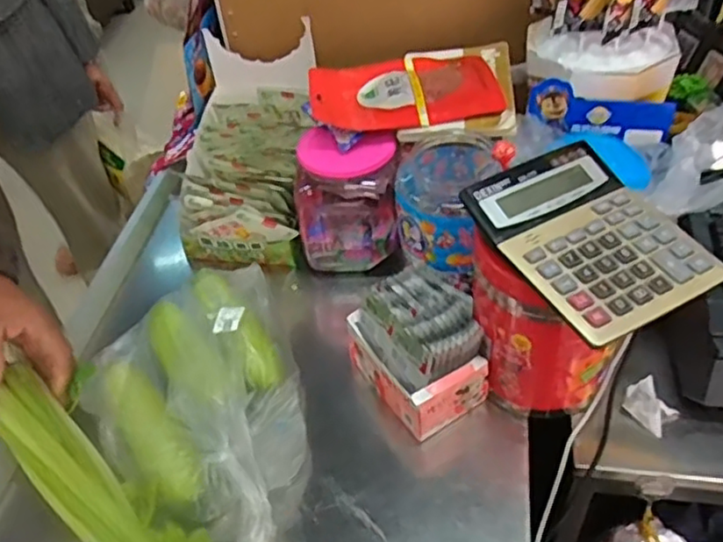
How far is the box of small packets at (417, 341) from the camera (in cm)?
70.9
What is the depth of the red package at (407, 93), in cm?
83.9
